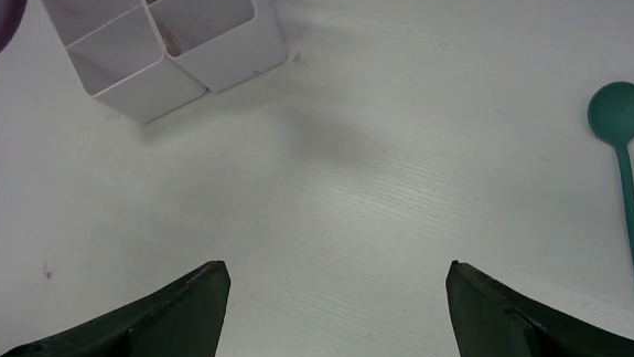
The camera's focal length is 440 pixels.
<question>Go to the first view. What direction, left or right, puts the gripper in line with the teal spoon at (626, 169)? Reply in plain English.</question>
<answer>The answer is right.</answer>
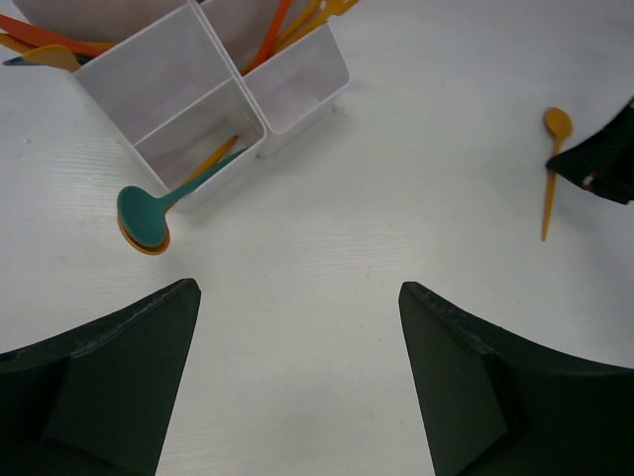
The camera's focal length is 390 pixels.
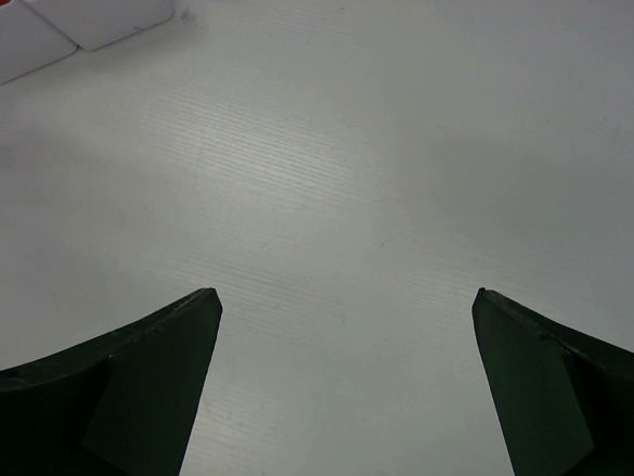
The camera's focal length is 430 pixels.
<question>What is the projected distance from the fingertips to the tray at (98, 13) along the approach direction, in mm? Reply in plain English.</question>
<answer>About 285 mm.</answer>
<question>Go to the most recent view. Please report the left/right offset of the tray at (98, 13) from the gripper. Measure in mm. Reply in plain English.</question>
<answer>That's 203 mm left.</answer>
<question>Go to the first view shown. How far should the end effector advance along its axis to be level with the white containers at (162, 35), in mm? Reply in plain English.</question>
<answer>The white containers at (162, 35) is 294 mm ahead.</answer>
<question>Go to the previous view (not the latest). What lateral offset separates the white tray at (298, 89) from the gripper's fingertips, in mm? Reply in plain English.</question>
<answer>That's 11 mm left.</answer>
